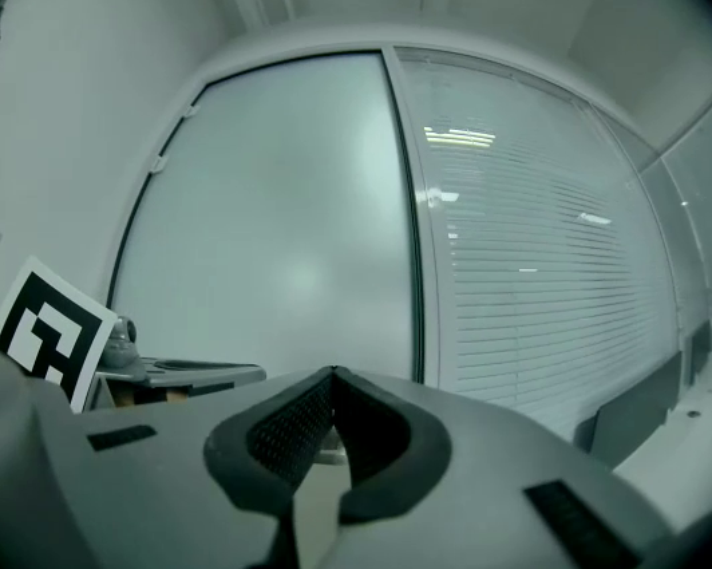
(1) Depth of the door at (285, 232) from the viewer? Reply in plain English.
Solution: The estimated depth of the door at (285, 232) from the camera is 0.413 metres.
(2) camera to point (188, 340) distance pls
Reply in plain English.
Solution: The camera depth at point (188, 340) is 0.370 metres.
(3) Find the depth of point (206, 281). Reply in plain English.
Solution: Measured from the camera, point (206, 281) is 0.396 metres away.
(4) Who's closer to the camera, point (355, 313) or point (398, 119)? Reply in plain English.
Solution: Comparing point (355, 313) with point (398, 119), the nearer to the camera is point (355, 313).
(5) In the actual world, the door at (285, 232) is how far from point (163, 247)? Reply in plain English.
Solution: The 3D distance between the door at (285, 232) and point (163, 247) comes to 0.383 metres.
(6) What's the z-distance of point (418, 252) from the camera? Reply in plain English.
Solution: The camera depth at point (418, 252) is 0.383 metres.
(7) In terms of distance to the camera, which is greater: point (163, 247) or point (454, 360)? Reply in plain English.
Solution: Of point (163, 247) and point (454, 360), the more distant from the viewpoint is point (163, 247).
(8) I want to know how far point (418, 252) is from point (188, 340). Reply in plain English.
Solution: The real-world distance between point (418, 252) and point (188, 340) is approximately 0.537 metres.
